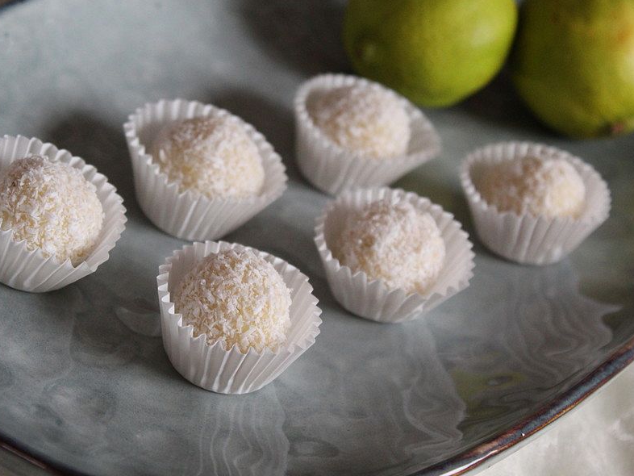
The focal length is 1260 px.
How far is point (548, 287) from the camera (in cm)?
36.3
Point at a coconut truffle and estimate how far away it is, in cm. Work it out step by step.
Location: (235, 301)
Edge pixels: (181, 279), (290, 323)
Apparent span = sqrt((290 - 181)**2 + (323 - 279)**2) = 118 px
Actual span ~ 2.8 cm
Distance from the camera = focal length * actual span / apparent span = 1260 * 2.8 / 118 = 29.9 cm
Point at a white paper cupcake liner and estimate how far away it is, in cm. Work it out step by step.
Location: (193, 204)
Edge pixels: (124, 131), (253, 215)
Apparent span = sqrt((253 - 124)**2 + (215 - 131)**2) = 154 px
Actual span ~ 4.2 cm
Distance from the camera = focal length * actual span / apparent span = 1260 * 4.2 / 154 = 34.4 cm
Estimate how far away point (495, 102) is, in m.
0.429
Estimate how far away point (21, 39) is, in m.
0.351
